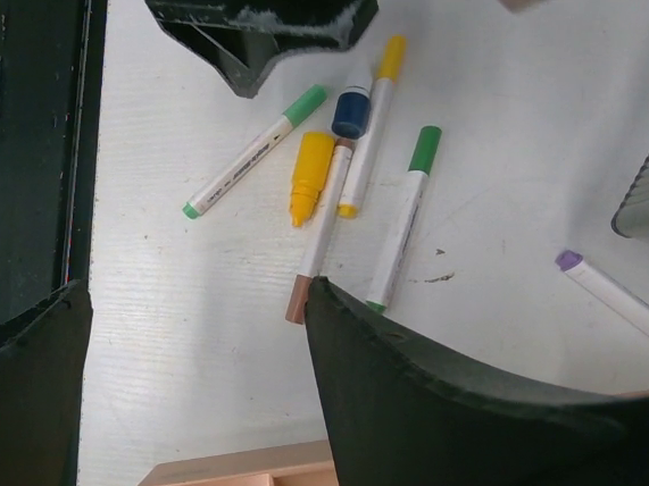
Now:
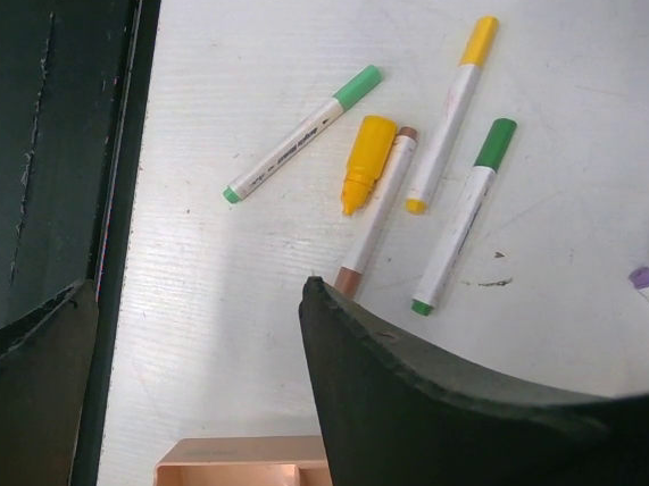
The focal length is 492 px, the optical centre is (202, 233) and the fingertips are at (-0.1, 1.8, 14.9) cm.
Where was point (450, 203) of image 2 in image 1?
[390, 207]
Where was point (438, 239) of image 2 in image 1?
[383, 241]
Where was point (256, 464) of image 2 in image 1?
[232, 478]
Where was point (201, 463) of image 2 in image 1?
[178, 484]
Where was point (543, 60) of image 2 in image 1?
[454, 72]
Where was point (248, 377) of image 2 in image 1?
[217, 394]
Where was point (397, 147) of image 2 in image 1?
[336, 157]
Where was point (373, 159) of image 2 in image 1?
[315, 172]
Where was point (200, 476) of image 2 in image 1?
out of view
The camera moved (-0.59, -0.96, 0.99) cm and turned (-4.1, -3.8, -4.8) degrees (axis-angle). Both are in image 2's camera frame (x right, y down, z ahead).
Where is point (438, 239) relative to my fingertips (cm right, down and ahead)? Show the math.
Same point in image 1: (383, 241)
Lens distortion: small
Corrected for the turn = (383, 241) rotated by (4.1, 3.8, 4.8) degrees = (421, 222)
Parallax in x = 421 - 438 = -17 px
Pixels from centre = 421 - 202 = 219 px
Depth = (focal length * move right - pixels from centre * move ahead) / parallax = (492 * (-0.59) - 219 * 0.99) / (-17) = (-290.28 - 216.81) / (-17) = -507.09 / (-17) = 29.8 cm
Right of the camera = (x - centre x) * depth / focal length = (438 - 202) * 29.8 / 492 = 14.3 cm
Down from the camera = (y - centre y) * depth / focal length = (239 - 233) * 29.8 / 492 = 0.4 cm
Offset = (right, down, depth) - fingertips = (14.3, 0.4, 29.8) - (-0.1, 1.8, 14.9) = (14.4, -1.4, 14.9) cm
Would the fingertips close on that exact spot? no
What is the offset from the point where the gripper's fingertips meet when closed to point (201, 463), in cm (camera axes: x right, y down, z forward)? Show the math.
Same point in image 1: (178, 484)
Lens distortion: small
Corrected for the turn = (178, 484) rotated by (4.1, 3.8, 4.8) degrees = (192, 439)
Parallax in y = 439 - 463 = -24 px
Pixels from centre = 439 - 233 = 206 px
Depth = (focal length * move down - pixels from centre * move ahead) / parallax = (492 * (-0.96) - 206 * 0.99) / (-24) = (-472.32 - 203.94) / (-24) = -676.26 / (-24) = 28.2 cm
Right of the camera = (x - centre x) * depth / focal length = (201 - 202) * 28.2 / 492 = -0.1 cm
Down from the camera = (y - centre y) * depth / focal length = (463 - 233) * 28.2 / 492 = 13.2 cm
Offset = (right, down, depth) - fingertips = (-0.1, 13.2, 28.2) - (-0.1, 1.8, 14.9) = (0.0, 11.4, 13.3) cm
Would the fingertips close on that exact spot? no
